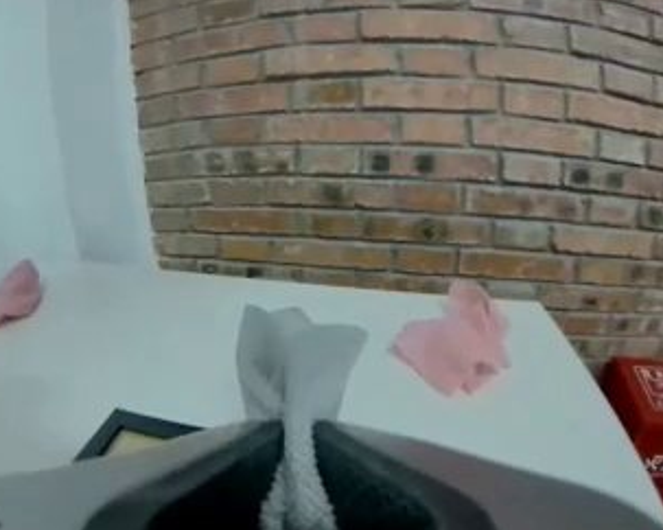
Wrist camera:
<question>What's the distance to point (436,287) from the camera position (cm)?</question>
<answer>63.2 cm</answer>
<question>Could you estimate how far point (552,441) is from the camera (cm)?</question>
<answer>20.5 cm</answer>
<question>More than 100 cm between the camera and point (309,139)?</question>
<answer>no</answer>
<question>Is point (464,104) farther from the camera than point (292,399)?</question>
<answer>yes</answer>
<question>Report the depth value at point (300,156). Answer in cm.</question>
<answer>58.3 cm</answer>
<question>What's the distance between point (300,156) and point (292,399) (cm)?</question>
<answer>53.7 cm</answer>
<question>Checking: how far is point (412,3) from my camera right now (cm)?</question>
<answer>46.1 cm</answer>
